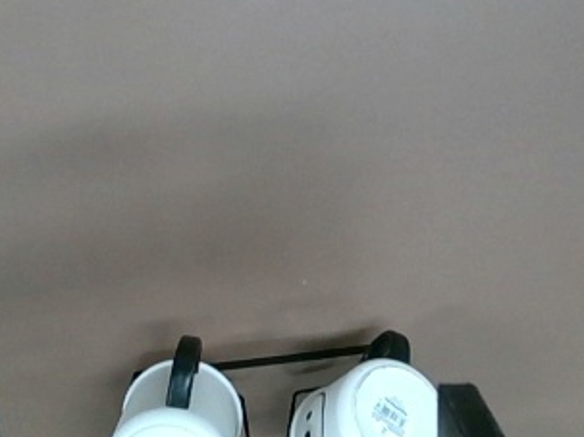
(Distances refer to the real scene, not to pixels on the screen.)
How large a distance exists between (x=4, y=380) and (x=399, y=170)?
1.263 ft

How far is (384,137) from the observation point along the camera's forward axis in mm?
611

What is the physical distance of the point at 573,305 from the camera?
65.9cm

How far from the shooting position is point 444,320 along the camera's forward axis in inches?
25.93

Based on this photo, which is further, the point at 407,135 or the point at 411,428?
the point at 407,135

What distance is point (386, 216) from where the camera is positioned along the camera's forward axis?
0.630 m

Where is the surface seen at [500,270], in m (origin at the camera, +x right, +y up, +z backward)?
(0.176, -0.043, -0.647)

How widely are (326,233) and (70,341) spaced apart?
0.239m

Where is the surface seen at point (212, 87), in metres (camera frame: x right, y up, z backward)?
(-0.064, 0.106, -0.593)

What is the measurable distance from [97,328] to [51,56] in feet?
0.767

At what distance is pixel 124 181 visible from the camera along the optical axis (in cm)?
61.3

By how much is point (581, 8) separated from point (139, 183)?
1.261 ft

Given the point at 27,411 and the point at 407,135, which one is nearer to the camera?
the point at 407,135

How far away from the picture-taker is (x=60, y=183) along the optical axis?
0.611 metres

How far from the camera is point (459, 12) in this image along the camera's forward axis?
0.584 metres

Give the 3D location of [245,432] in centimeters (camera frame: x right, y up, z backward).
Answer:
(-3.9, -17.6, -64.4)

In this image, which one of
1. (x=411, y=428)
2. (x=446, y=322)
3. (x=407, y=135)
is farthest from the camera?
(x=446, y=322)

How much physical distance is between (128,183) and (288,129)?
0.457 ft

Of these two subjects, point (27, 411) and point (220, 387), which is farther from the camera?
point (27, 411)

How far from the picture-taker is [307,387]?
0.670 metres

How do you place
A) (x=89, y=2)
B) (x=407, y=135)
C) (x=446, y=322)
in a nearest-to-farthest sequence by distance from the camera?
(x=89, y=2) < (x=407, y=135) < (x=446, y=322)

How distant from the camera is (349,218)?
62.9 centimetres

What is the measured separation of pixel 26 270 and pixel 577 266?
0.467 m
